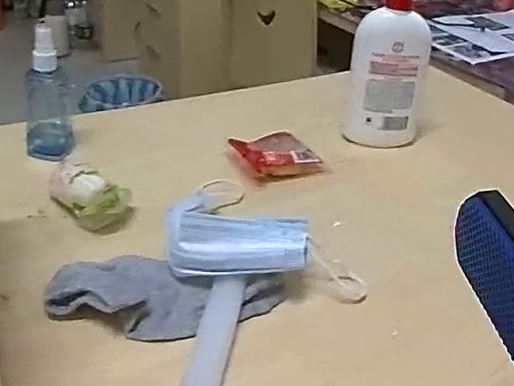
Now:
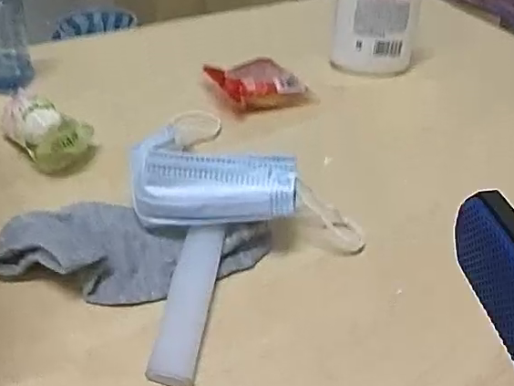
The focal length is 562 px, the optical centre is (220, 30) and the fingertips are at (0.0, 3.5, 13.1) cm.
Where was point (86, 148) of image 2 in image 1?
[125, 209]
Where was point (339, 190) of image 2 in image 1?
[346, 248]
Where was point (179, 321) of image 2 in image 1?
[205, 354]
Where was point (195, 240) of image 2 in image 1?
[220, 288]
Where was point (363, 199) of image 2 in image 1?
[367, 256]
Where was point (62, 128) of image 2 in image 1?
[106, 192]
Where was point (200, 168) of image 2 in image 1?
[225, 228]
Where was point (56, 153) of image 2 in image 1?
[100, 214]
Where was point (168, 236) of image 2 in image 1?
[197, 285]
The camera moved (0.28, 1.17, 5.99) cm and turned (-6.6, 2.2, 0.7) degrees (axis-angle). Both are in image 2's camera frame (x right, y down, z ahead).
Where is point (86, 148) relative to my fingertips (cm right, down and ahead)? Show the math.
In image 1: (125, 209)
Lens distortion: small
With the camera's turn undone = (125, 209) rotated by (6.6, -2.2, -0.7) degrees = (108, 142)
Shift in x = 108 − 86 = 22 px
Pixels from centre = 108 − 220 = -112 px
Depth = (focal length × move right − pixels from centre × move ahead) ÷ shift = (562 × 0.28 − (-112) × 5.99) ÷ 22 = (157.36 − (-670.88)) ÷ 22 = 828.24 ÷ 22 = 37.6 cm
Right of the camera ≈ -9.3 cm
Down from the camera ≈ 8.1 cm
From the fingertips = (right, down, depth) − fingertips = (-9.3, 8.1, 37.6) − (0.0, 3.5, 13.1) = (-9.3, 4.6, 24.5) cm
Would the fingertips close on that exact spot? no
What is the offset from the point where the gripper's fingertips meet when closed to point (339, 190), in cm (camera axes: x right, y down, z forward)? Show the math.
In image 1: (346, 248)
Lens distortion: too large to triangulate
Estimated depth ≈ 36.8 cm
Right of the camera ≈ 8.2 cm
Down from the camera ≈ 10.9 cm
From the fingertips = (right, down, depth) − fingertips = (8.2, 10.9, 36.8) − (0.0, 3.5, 13.1) = (8.2, 7.4, 23.7) cm
Would the fingertips close on that exact spot? no
